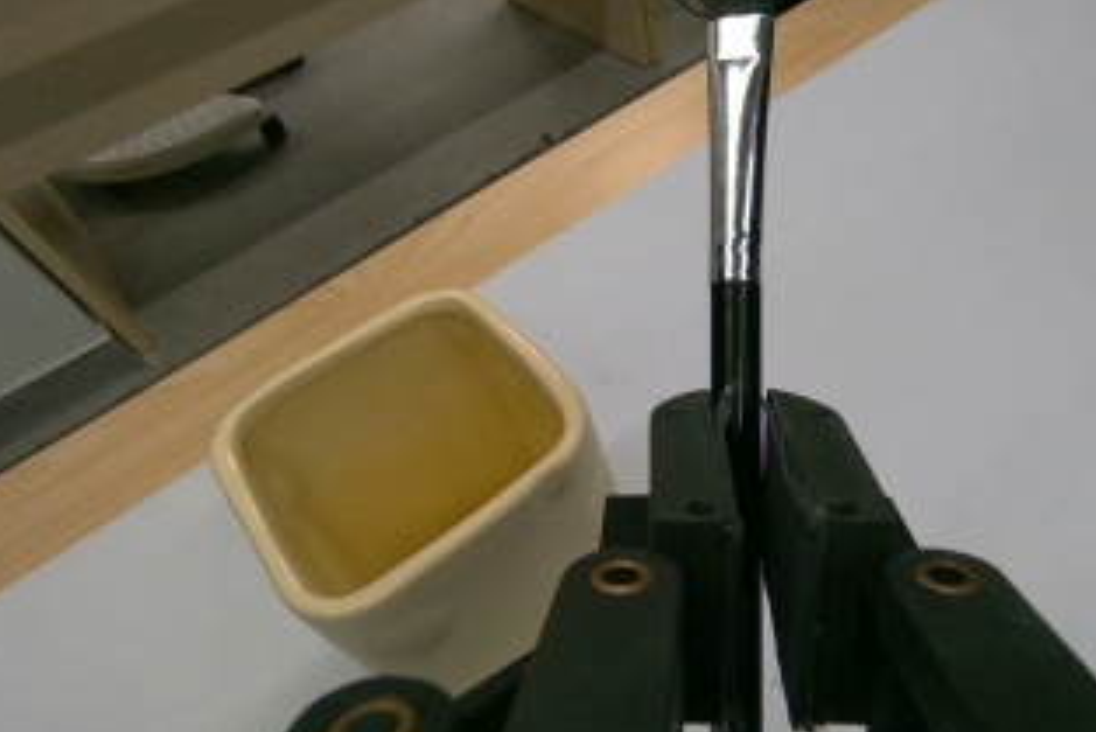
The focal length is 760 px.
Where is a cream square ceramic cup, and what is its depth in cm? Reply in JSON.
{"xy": [411, 471], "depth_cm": 25.4}
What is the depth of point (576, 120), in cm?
161.4
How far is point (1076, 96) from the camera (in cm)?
41.0
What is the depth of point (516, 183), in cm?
46.7
